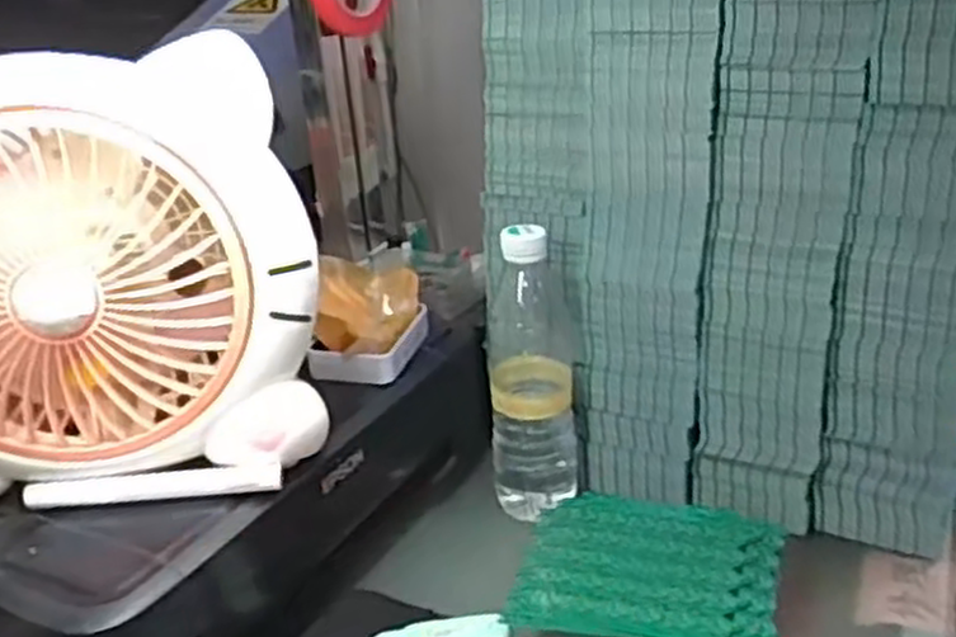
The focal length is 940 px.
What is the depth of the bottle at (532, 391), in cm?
72.6
